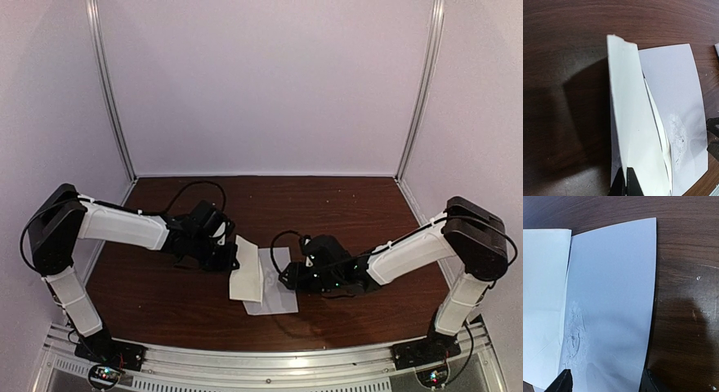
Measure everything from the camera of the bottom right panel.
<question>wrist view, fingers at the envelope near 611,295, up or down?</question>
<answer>up</answer>
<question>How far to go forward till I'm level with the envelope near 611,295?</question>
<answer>roughly 4.7 cm</answer>
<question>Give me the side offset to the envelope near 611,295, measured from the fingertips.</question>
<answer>0.4 cm right</answer>
